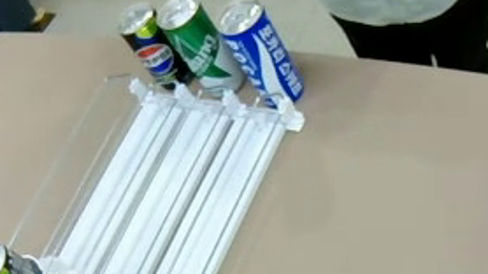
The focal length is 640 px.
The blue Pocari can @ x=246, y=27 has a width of 5 cm.
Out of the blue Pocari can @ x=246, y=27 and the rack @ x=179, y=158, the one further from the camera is the rack.
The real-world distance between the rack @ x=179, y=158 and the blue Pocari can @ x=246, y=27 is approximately 19 cm.
